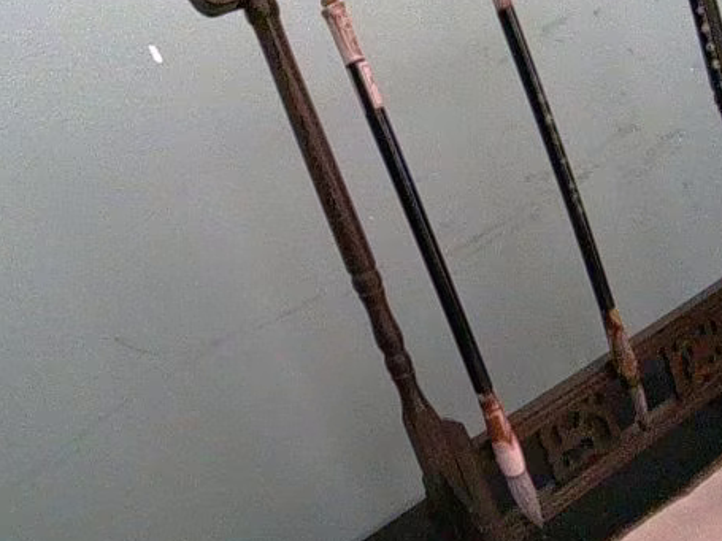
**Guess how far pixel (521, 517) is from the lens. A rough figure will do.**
301 mm.

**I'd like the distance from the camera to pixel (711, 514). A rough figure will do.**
338 mm.

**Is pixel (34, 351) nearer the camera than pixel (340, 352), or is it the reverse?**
Pixel (34, 351).

